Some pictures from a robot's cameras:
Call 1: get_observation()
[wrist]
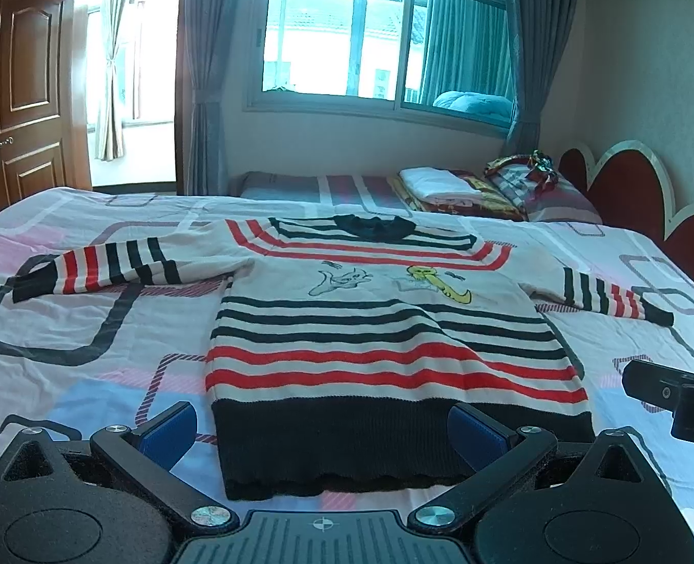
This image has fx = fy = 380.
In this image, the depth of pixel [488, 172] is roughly 204cm.
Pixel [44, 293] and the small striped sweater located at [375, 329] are 46cm apart.
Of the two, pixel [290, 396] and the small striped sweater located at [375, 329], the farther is the small striped sweater located at [375, 329].
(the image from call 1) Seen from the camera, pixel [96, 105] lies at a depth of 286cm.
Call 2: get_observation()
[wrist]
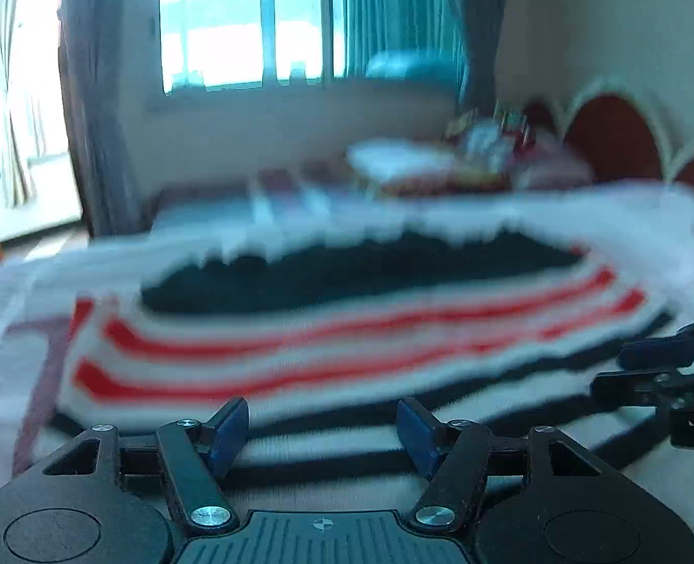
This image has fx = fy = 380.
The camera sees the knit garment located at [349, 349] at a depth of 22cm.
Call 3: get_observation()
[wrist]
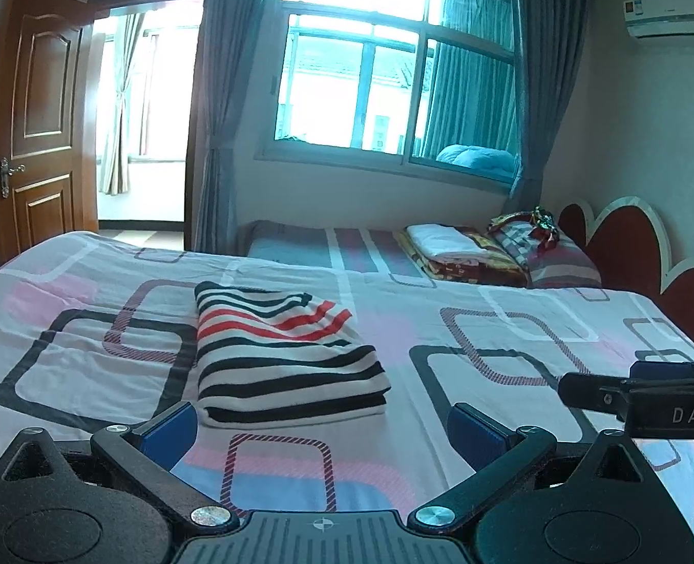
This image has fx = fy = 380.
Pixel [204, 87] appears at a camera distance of 174cm.
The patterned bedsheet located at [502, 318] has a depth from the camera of 76cm.
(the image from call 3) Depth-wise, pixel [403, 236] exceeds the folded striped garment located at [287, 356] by 173cm.
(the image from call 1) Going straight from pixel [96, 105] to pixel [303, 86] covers 236cm.
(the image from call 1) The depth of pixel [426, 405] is 34cm.
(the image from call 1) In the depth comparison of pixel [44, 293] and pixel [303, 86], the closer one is pixel [44, 293].
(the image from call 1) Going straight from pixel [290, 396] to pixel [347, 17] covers 226cm.
